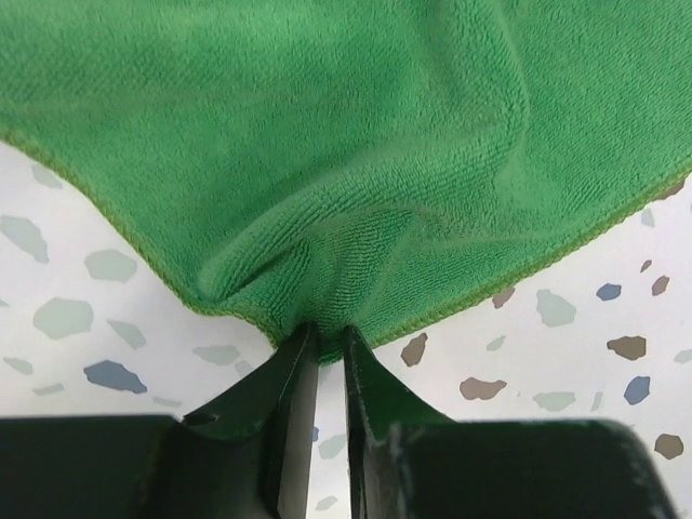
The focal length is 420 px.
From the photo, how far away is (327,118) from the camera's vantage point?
0.402 feet

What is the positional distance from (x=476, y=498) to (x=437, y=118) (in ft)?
0.363

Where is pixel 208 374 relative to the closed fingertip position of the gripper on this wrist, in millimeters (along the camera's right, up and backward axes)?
(-45, -17, -7)

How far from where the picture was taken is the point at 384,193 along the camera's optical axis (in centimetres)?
12.2

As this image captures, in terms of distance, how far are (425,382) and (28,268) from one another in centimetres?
14.4

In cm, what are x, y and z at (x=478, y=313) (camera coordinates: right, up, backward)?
(4.7, -1.9, -15.6)

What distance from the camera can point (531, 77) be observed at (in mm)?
122

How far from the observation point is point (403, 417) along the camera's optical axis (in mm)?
73

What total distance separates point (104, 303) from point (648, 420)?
231 millimetres

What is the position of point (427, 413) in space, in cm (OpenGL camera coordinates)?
(1.3, -2.7, -7.6)

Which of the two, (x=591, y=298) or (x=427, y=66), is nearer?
(x=427, y=66)

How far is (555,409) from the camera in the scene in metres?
0.181

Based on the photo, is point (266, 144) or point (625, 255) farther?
point (625, 255)

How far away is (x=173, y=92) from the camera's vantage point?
0.371 feet

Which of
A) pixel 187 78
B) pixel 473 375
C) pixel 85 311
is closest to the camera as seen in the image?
pixel 187 78

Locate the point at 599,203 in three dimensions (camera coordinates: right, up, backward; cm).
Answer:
(8.2, 2.0, -13.8)

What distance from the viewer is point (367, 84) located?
0.119 metres

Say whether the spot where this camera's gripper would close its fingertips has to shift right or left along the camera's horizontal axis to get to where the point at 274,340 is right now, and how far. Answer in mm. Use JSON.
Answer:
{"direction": "left", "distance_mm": 19}

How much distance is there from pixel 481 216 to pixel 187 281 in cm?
9.6

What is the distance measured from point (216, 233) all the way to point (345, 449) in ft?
0.353

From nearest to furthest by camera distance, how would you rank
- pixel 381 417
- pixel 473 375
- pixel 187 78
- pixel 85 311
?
1. pixel 381 417
2. pixel 187 78
3. pixel 85 311
4. pixel 473 375

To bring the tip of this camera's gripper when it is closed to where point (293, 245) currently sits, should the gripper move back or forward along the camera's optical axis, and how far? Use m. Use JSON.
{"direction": "back", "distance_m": 0.018}

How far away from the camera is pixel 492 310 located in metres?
0.156

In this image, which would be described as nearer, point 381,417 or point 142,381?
point 381,417

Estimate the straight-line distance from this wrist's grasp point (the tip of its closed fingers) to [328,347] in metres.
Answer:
0.006

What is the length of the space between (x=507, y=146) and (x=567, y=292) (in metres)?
0.066

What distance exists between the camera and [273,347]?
0.152m
